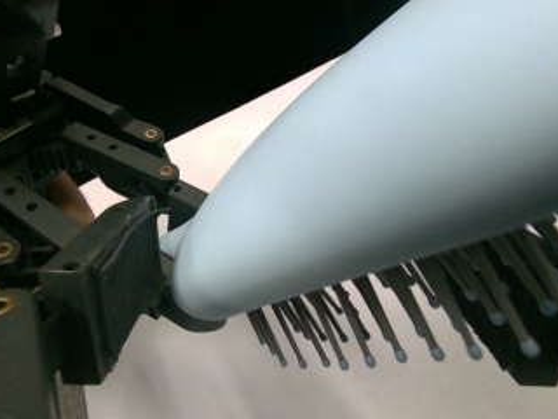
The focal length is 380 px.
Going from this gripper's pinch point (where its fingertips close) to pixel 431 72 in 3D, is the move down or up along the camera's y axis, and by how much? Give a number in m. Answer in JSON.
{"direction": "up", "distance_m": 0.021}

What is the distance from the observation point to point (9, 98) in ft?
0.418

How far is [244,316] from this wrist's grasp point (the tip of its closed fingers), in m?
0.120

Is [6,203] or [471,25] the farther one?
[6,203]

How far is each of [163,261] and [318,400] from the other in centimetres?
11.2

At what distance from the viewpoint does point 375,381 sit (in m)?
0.171

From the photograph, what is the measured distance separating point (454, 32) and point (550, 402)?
169 millimetres

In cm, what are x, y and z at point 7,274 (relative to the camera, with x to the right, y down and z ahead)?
(-7.0, 1.7, 9.4)

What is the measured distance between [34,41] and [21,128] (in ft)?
0.092

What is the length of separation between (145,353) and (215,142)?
0.815 feet

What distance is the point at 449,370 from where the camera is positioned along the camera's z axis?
168 millimetres

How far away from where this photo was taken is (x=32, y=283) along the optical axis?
99 mm

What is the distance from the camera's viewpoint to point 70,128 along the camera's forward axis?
0.140 meters

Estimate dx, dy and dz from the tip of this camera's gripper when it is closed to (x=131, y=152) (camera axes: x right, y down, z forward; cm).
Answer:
(-5.9, -2.8, 2.6)

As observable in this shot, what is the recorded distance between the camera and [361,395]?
16.9 cm

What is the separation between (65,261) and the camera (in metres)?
0.077

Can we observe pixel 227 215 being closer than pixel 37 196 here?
Yes

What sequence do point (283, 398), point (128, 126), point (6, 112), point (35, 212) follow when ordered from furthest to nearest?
point (283, 398) → point (128, 126) → point (6, 112) → point (35, 212)

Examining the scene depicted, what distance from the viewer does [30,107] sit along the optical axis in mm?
131

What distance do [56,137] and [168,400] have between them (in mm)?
136

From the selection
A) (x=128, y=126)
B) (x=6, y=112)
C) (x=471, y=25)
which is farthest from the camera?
(x=128, y=126)

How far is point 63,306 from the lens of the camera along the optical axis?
7.4 centimetres

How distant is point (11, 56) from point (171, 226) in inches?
2.89

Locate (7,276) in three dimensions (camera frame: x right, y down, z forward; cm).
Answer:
(-7.0, 1.7, 9.5)

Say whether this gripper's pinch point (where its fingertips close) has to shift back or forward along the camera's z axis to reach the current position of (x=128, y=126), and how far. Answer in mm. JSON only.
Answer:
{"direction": "forward", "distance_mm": 38}

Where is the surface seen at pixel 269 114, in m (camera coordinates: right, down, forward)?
(-0.011, -0.107, 0.428)

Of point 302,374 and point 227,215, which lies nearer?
point 227,215
